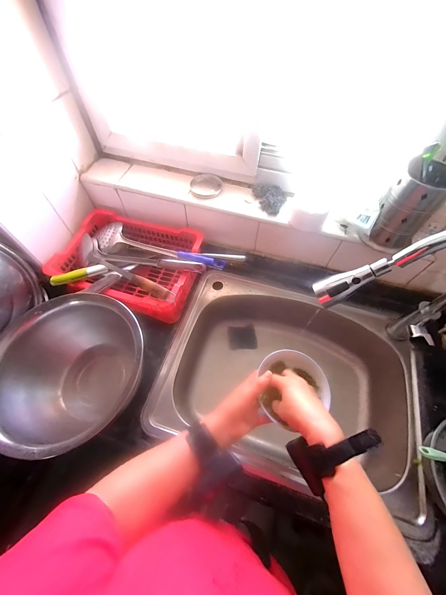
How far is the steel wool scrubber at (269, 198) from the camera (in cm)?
59.5
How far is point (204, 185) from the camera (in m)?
0.63
